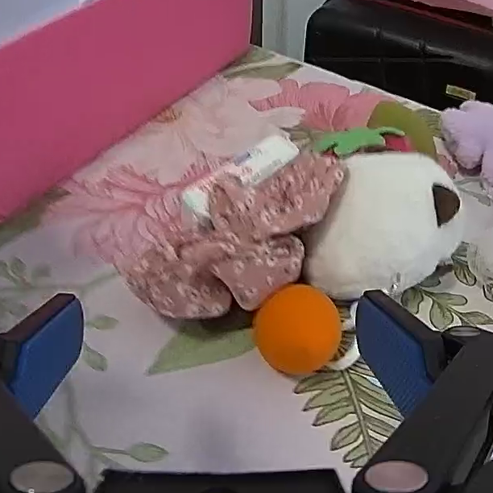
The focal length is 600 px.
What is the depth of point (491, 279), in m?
0.30
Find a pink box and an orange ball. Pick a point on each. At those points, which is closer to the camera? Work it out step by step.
Pink box: pixel (79, 74), depth ≈ 35.7 cm
Orange ball: pixel (297, 338), depth ≈ 25.2 cm
Depths: 25.2 < 35.7
Closer: orange ball
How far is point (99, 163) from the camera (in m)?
0.40
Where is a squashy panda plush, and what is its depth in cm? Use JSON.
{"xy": [384, 225], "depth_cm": 26.5}
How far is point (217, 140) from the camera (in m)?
0.42
